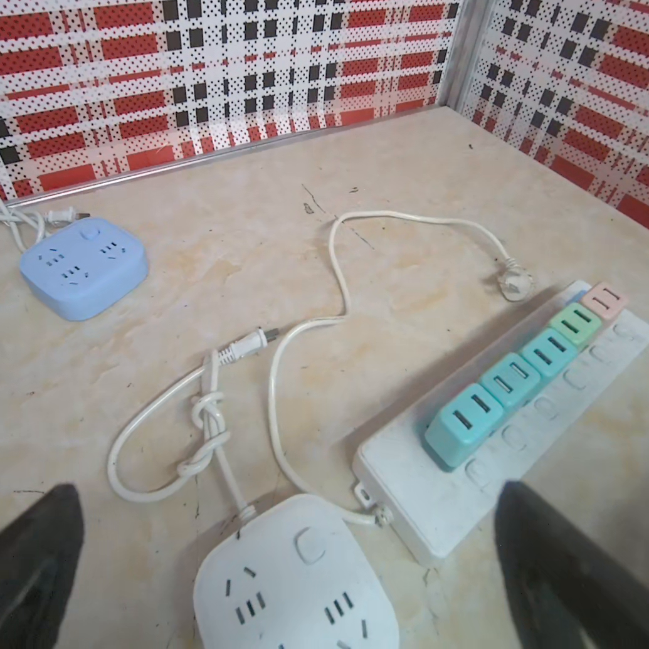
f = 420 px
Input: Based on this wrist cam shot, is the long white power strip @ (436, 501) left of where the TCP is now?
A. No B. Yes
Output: A
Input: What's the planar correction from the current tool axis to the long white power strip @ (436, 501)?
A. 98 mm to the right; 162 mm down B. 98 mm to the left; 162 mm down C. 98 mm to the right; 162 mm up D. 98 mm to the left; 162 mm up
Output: A
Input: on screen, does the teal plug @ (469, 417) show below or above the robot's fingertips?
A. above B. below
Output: A
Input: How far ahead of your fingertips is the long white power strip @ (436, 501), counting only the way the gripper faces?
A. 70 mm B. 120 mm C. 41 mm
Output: B
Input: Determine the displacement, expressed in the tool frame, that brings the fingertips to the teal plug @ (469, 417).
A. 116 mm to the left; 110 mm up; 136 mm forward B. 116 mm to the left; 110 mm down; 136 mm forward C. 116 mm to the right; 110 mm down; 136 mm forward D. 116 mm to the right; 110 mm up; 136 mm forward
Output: C
